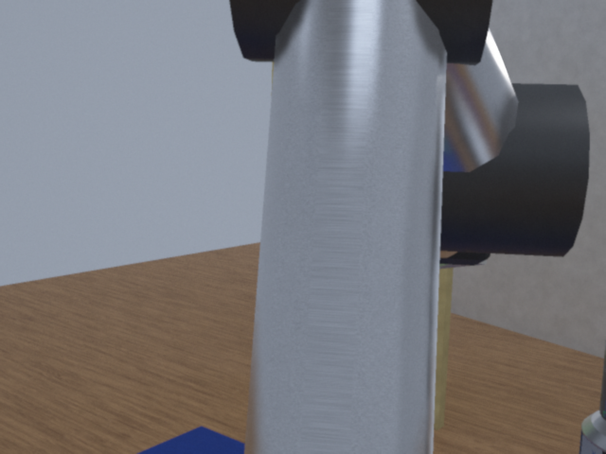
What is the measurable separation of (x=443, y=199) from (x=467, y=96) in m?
0.047

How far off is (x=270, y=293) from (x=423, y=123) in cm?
7.3

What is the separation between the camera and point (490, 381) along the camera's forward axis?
3.127 metres

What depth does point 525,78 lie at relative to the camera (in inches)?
147.61

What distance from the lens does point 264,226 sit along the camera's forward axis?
0.231 meters

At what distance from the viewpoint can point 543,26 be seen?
11.952 ft

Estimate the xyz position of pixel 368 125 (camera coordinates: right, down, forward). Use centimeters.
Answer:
(2.0, -3.1, 21.6)

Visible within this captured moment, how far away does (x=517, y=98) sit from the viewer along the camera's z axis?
0.989 ft

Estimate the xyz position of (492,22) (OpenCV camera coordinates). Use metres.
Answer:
(1.041, -1.124, 3.890)

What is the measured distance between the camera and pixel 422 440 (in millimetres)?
213

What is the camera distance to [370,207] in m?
0.213

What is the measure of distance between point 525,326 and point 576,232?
147.62 inches

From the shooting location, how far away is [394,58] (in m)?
0.222

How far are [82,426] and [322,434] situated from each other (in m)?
2.578

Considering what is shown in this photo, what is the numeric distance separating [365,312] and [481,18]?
0.338 feet

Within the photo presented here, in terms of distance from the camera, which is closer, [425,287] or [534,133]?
[425,287]

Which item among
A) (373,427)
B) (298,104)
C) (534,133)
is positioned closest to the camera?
(373,427)

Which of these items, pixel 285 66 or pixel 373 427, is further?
pixel 285 66

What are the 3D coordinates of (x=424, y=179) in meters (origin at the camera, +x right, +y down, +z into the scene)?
(0.038, -0.015, 0.224)

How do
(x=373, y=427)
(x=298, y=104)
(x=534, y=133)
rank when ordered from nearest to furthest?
(x=373, y=427) < (x=298, y=104) < (x=534, y=133)

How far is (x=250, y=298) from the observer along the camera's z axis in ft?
14.692

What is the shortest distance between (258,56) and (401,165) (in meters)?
0.076
